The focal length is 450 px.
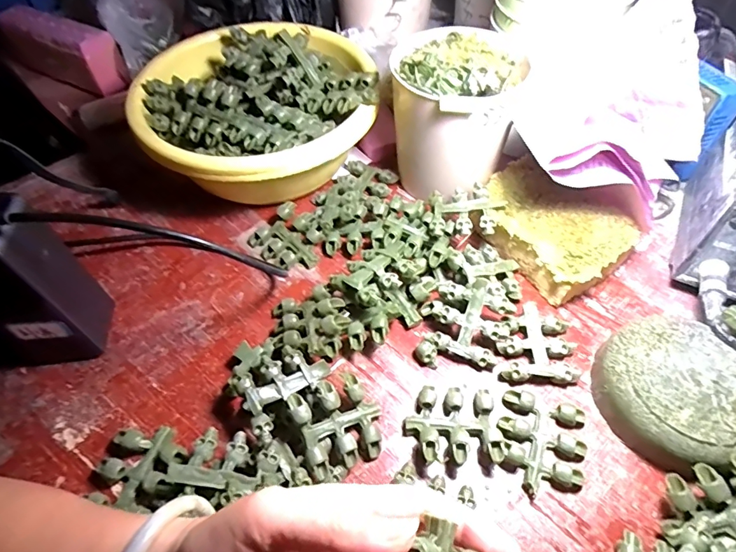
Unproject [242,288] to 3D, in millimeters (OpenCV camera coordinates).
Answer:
(-109, 11, 392)

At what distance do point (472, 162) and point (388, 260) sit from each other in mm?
117

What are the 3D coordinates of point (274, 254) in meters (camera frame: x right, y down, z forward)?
(-0.084, -0.019, 0.406)

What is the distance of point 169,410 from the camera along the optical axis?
32.6 cm

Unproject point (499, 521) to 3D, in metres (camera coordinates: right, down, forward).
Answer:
(0.082, 0.153, 0.278)

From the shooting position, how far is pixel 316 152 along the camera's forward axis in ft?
1.252

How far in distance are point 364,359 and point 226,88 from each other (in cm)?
26.9

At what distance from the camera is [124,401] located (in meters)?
0.331

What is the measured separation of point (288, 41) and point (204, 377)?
29.9 cm

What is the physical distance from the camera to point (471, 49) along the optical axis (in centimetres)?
37.9

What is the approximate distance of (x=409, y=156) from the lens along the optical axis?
0.427 m

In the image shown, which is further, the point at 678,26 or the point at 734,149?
the point at 734,149

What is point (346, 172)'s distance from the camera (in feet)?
1.537

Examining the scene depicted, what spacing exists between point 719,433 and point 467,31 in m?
0.358

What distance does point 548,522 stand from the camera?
0.277 m

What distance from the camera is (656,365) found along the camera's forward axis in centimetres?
30.1

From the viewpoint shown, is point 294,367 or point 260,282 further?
point 260,282

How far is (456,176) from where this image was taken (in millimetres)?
402

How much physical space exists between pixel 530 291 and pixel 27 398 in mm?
400

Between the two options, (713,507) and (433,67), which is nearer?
(713,507)

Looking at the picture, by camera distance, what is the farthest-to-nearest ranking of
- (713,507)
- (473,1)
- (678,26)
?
(473,1) > (678,26) > (713,507)

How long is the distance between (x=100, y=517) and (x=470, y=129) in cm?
35.2

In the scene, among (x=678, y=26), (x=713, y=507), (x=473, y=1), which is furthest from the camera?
(x=473, y=1)
